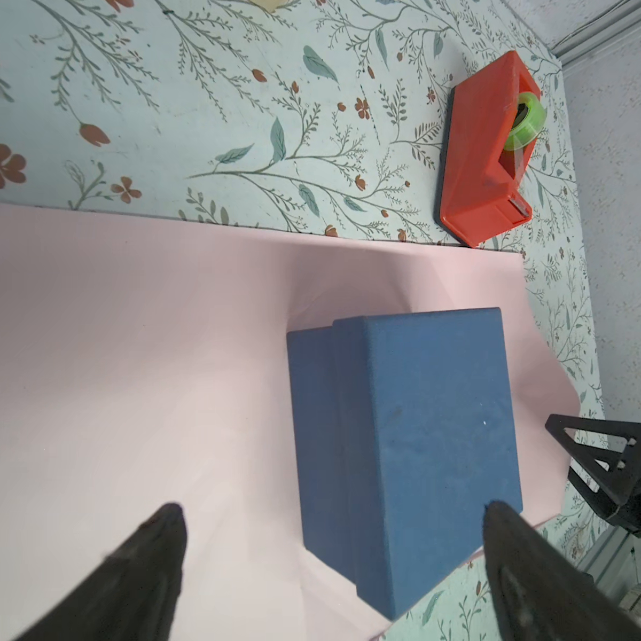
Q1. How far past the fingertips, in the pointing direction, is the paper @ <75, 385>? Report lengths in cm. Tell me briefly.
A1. 7.0 cm or so.

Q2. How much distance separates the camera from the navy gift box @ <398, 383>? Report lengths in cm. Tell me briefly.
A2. The camera is 17.7 cm from the navy gift box.

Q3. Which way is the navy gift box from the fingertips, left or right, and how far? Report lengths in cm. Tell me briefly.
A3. About 3.1 cm to the right, I think.

